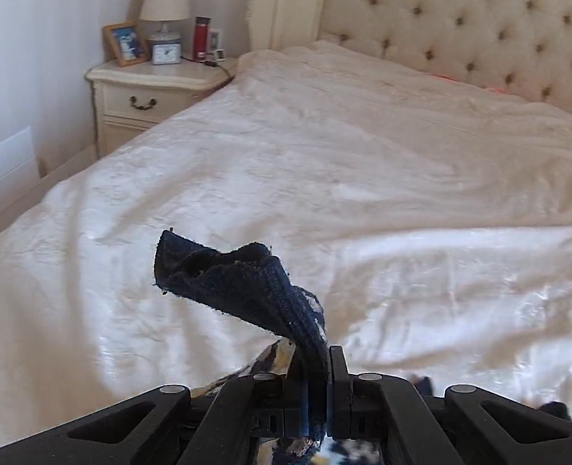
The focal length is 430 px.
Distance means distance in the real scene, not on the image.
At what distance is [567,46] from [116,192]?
1525mm

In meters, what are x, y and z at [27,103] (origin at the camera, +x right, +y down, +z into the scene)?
(-0.909, -0.460, 1.240)

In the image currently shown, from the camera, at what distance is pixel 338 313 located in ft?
1.583

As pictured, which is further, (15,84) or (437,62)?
(437,62)

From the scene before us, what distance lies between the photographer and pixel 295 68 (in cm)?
119.9

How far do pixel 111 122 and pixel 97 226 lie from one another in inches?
48.51

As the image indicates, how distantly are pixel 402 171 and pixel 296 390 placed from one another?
0.798 metres

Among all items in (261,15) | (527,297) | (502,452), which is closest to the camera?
(502,452)

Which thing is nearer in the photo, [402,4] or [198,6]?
[402,4]

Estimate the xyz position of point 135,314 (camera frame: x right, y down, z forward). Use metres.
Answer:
(-0.170, 0.090, 0.452)

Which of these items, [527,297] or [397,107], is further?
[397,107]

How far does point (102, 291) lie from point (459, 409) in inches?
18.27

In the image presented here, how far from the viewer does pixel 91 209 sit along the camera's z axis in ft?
1.864

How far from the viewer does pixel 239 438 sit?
0.073 meters

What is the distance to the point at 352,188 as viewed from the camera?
29.56 inches

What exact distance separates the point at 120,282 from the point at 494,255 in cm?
55.4

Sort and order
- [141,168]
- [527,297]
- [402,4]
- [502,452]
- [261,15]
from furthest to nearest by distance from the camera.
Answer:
[261,15] → [402,4] → [141,168] → [527,297] → [502,452]

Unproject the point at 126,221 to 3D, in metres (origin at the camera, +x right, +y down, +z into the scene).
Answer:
(-0.225, -0.018, 0.571)

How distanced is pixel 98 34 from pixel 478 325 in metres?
1.676

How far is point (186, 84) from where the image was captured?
4.598 ft

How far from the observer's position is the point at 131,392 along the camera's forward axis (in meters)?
0.372

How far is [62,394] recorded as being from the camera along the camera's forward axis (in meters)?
0.341

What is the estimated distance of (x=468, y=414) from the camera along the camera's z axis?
0.246 ft
